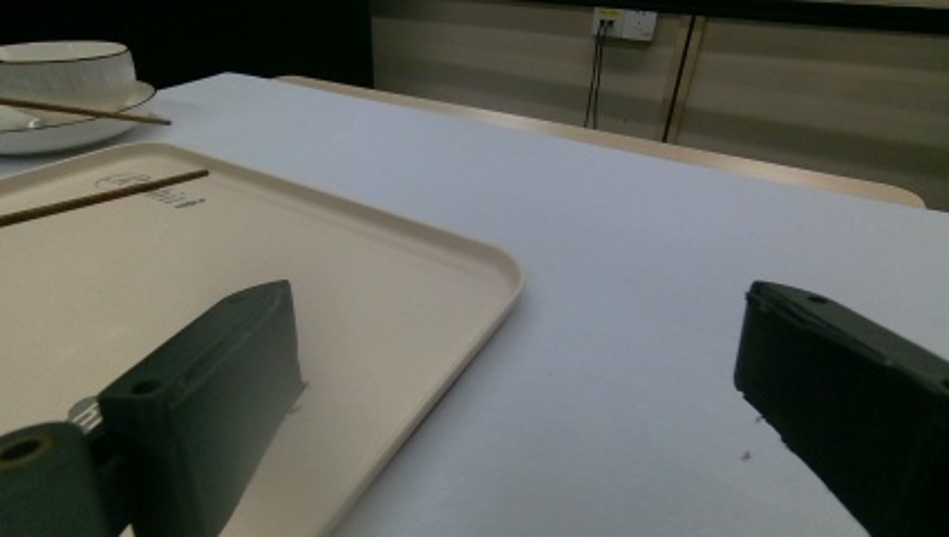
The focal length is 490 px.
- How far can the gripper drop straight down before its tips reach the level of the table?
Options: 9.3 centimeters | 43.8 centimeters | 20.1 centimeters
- 9.3 centimeters
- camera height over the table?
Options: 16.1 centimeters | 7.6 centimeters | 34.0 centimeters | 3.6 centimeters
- 16.1 centimeters
